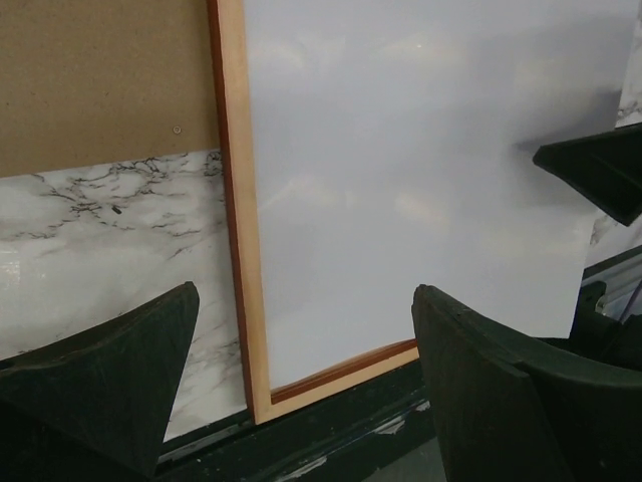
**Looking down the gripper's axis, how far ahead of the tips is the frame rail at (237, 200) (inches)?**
The fingertips would draw even with the frame rail at (237, 200) after a forward move of 3.8 in.

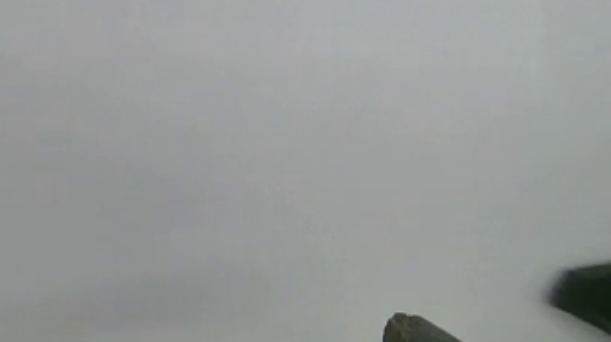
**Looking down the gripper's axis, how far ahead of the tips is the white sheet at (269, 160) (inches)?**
The fingertips would draw even with the white sheet at (269, 160) after a forward move of 3.5 in.

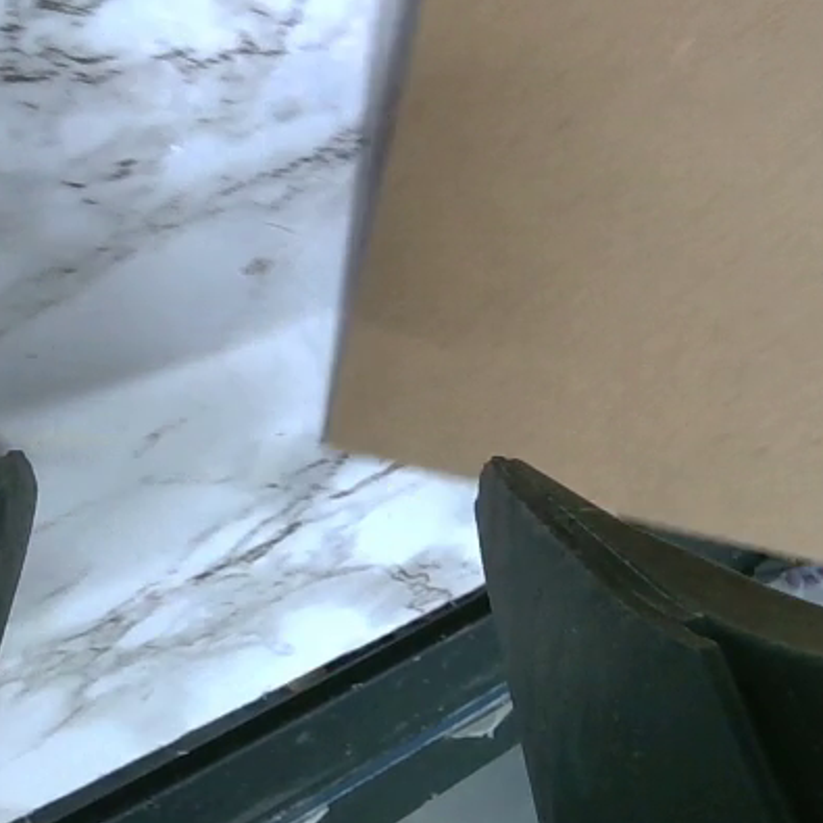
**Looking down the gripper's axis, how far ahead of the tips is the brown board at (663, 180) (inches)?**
The fingertips would draw even with the brown board at (663, 180) after a forward move of 1.7 in.

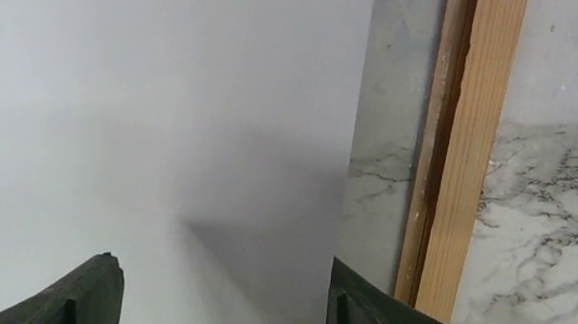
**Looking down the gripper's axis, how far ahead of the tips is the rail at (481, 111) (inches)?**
The fingertips would draw even with the rail at (481, 111) after a forward move of 1.8 in.

